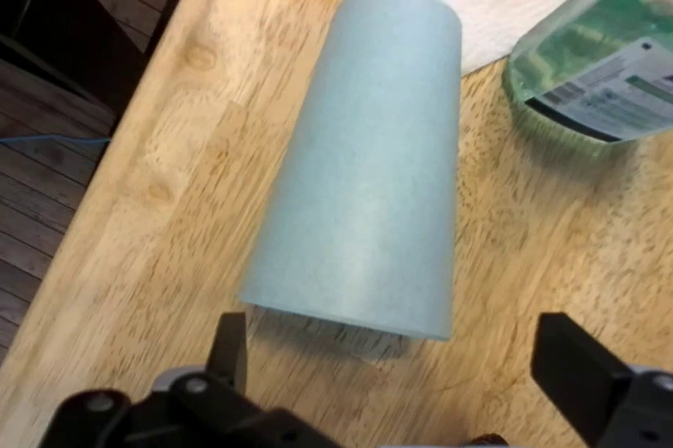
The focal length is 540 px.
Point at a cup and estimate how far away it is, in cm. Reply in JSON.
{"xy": [363, 183], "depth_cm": 19.2}
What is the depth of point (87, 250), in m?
0.264
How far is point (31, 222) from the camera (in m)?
1.175
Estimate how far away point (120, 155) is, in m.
0.261
